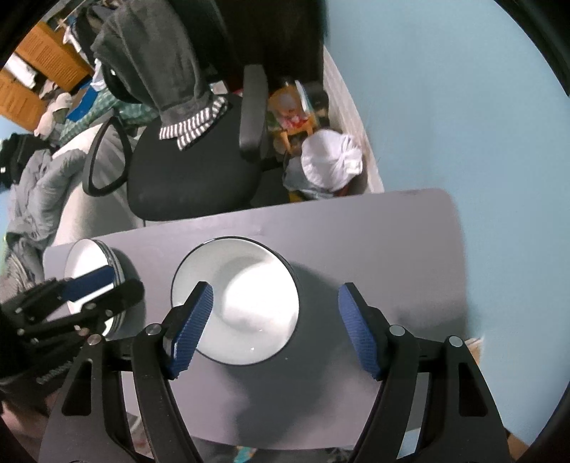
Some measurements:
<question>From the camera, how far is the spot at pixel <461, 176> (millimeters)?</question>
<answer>The depth is 210 millimeters.</answer>
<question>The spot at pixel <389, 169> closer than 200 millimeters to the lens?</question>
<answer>no</answer>
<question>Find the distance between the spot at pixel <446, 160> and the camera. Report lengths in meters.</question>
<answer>It's roughly 0.239 meters from the lens.</answer>
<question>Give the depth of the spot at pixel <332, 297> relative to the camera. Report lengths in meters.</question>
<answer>Estimated at 0.251 meters.</answer>
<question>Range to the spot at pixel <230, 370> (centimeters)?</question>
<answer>The camera is 25.4 centimeters from the spot at pixel <230, 370>.</answer>
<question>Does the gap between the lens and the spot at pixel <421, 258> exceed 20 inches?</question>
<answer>no</answer>
